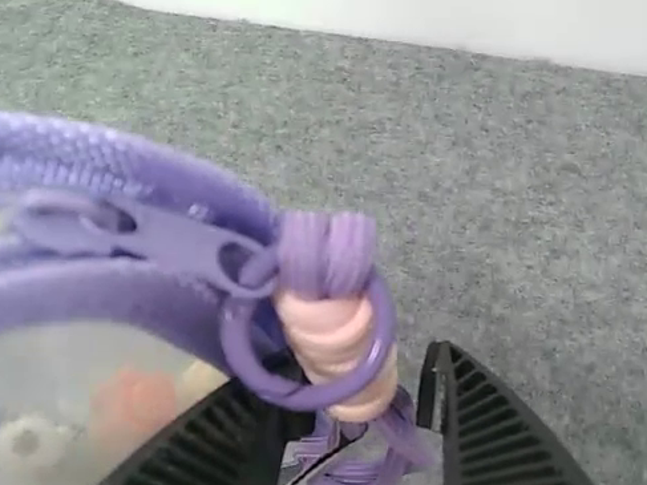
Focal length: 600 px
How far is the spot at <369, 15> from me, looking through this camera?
0.418 m.

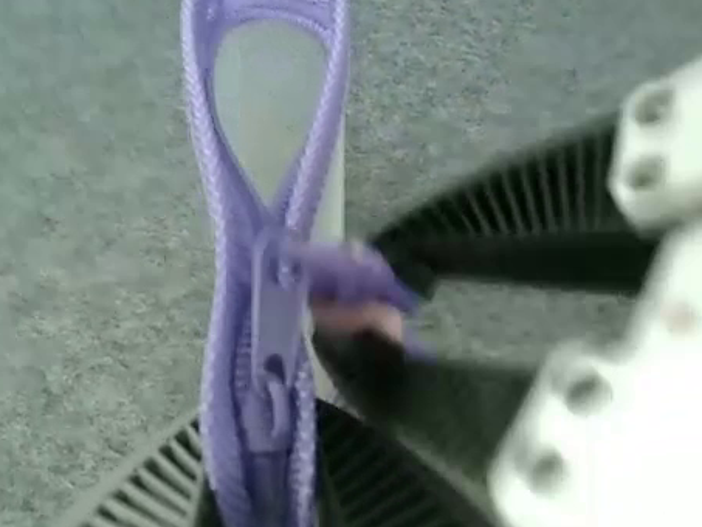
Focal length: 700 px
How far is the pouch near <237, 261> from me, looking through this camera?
0.114 m.

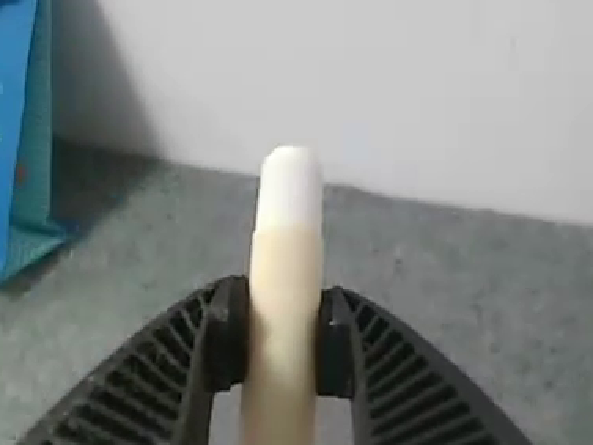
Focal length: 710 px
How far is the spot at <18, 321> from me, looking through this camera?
0.501 m.

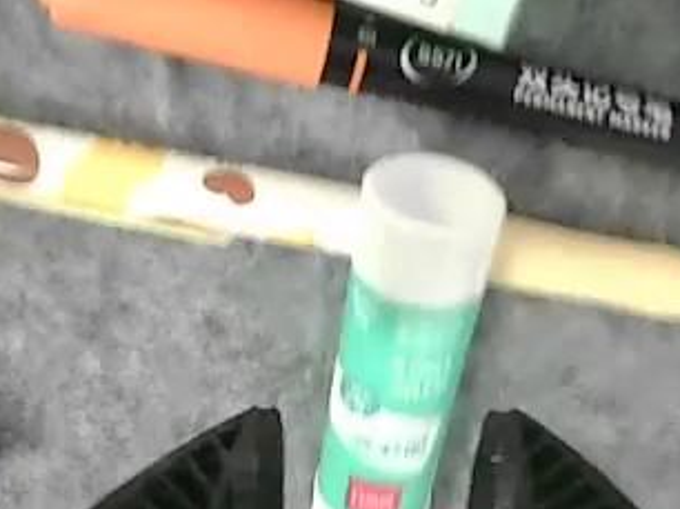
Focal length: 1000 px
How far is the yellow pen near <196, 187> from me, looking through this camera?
0.157 m.

